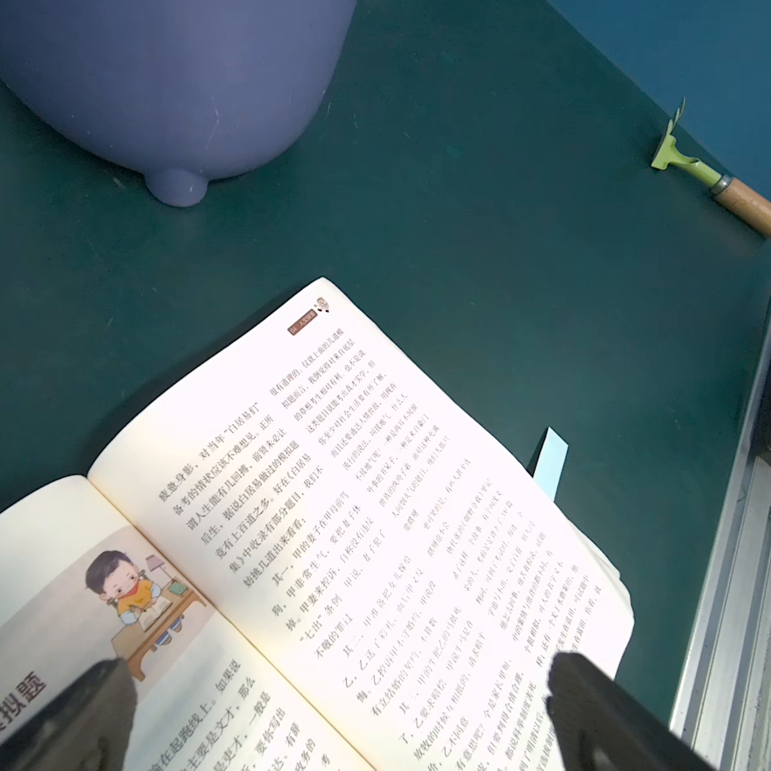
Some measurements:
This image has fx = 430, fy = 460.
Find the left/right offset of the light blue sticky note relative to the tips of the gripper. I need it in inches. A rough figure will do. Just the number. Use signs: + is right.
5
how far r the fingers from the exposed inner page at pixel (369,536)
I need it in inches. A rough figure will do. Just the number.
5
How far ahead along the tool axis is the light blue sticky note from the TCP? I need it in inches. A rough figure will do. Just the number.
7
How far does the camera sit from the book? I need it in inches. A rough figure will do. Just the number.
8
